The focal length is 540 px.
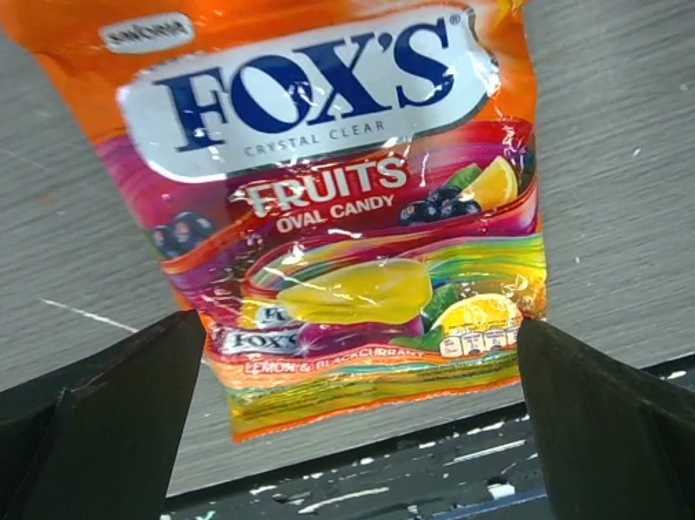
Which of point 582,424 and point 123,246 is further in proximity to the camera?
point 123,246

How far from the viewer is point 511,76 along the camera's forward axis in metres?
0.137

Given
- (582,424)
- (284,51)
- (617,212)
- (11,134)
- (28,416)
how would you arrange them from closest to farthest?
(28,416)
(582,424)
(284,51)
(11,134)
(617,212)

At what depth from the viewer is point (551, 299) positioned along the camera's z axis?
0.212 metres

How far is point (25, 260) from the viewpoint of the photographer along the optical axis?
19.5cm

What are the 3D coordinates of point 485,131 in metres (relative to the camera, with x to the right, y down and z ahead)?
(0.037, -0.034, 0.144)

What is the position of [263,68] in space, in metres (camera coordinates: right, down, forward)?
(-0.021, -0.048, 0.136)

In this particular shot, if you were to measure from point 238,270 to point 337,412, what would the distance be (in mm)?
83

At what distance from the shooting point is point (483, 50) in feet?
0.434

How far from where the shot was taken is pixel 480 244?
0.560 feet

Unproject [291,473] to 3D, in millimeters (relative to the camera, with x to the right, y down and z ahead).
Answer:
(-28, 106, 268)

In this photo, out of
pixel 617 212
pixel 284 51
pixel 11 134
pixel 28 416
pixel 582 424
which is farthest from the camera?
pixel 617 212

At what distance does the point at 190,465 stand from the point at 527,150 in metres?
0.212

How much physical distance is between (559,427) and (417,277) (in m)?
0.074

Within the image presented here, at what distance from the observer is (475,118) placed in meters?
0.141

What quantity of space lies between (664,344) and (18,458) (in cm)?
23.8

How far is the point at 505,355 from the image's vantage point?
0.205 meters

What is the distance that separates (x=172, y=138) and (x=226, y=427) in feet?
0.485

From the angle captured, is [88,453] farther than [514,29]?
No

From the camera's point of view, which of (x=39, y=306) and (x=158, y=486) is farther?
(x=39, y=306)

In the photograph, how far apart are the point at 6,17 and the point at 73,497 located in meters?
0.114

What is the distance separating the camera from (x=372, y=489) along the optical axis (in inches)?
10.80

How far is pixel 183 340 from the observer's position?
136 mm
